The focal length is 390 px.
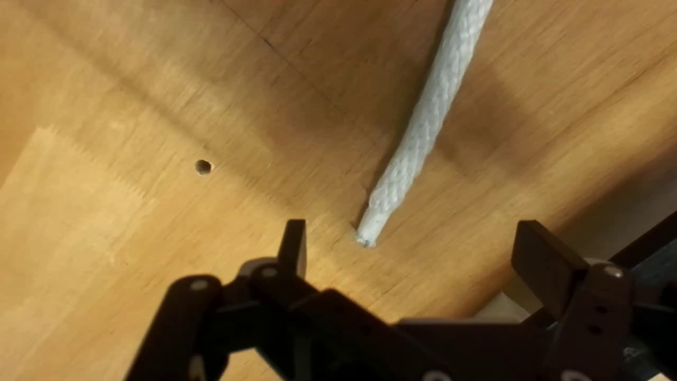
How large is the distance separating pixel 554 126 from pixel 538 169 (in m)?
0.025

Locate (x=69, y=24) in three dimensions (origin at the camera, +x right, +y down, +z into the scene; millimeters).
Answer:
(-140, -87, 202)

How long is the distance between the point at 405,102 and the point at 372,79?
2.2 cm

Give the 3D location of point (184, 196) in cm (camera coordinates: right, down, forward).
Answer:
(-9.5, 0.2, 23.9)

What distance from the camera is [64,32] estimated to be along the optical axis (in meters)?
0.204

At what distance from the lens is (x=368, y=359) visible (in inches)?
2.95

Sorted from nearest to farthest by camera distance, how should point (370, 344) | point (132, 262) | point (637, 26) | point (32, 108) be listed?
point (370, 344)
point (637, 26)
point (32, 108)
point (132, 262)

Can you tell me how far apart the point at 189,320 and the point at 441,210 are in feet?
0.571

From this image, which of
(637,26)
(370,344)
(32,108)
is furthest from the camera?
(32,108)

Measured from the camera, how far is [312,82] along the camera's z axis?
209 millimetres

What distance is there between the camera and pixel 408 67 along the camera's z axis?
20.3 cm

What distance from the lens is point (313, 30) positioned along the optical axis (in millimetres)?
198

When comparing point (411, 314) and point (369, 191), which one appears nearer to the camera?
point (369, 191)

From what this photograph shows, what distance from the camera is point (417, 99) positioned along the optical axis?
0.210m

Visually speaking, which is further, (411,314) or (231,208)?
(411,314)

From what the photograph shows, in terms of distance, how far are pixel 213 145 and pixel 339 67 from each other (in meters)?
0.085

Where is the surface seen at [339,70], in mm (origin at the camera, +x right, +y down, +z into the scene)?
(0, -65, 206)

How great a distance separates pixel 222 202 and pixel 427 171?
125 millimetres

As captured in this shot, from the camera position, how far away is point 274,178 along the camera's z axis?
232 millimetres

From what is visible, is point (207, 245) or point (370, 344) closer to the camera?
point (370, 344)

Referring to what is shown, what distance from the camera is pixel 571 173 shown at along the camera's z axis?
223 millimetres

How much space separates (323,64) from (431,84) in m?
0.057

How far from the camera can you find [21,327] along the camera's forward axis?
28.7 centimetres
